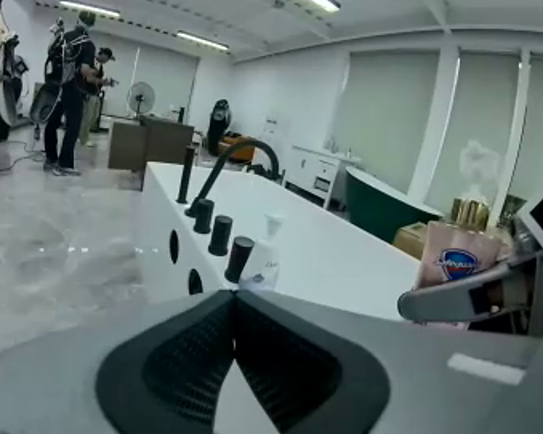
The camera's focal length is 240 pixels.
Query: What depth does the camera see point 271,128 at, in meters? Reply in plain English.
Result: Relative to the camera, point 271,128 sits at a depth of 4.854 m.
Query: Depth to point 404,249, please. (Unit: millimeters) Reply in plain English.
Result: The range from the camera to point 404,249 is 1684 mm.
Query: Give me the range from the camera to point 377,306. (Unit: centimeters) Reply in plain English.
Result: The distance between the lens and point 377,306 is 53.7 cm.
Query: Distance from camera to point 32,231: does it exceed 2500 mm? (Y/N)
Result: N.
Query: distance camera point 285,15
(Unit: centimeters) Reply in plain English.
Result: The camera sees point 285,15 at a depth of 289.4 cm.
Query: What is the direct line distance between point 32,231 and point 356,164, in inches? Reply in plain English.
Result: The straight-line distance between point 32,231 and point 356,164 is 149.0 in.
